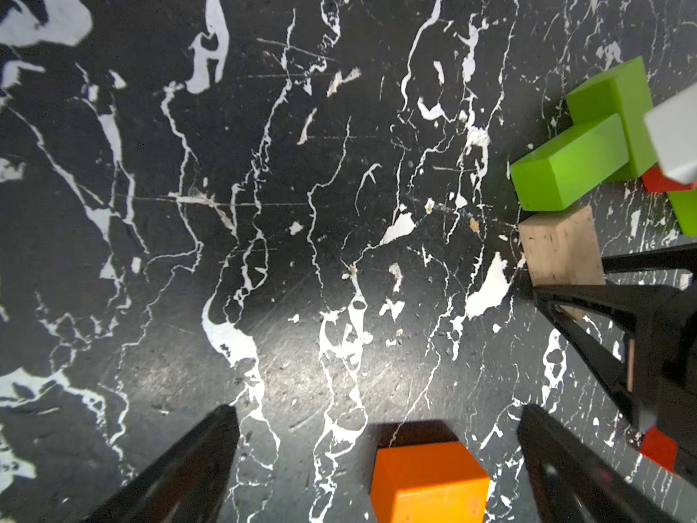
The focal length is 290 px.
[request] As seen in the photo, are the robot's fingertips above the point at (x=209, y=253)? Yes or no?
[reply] No
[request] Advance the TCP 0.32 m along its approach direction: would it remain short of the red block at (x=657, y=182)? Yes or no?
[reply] No
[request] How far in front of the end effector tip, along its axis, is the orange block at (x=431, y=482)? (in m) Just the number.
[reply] 0.023
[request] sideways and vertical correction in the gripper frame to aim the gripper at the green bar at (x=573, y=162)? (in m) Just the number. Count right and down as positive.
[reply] (0.106, -0.059)
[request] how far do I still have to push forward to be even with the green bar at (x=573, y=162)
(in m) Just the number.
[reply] 0.102
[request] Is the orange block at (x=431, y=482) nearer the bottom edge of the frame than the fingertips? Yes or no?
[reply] Yes
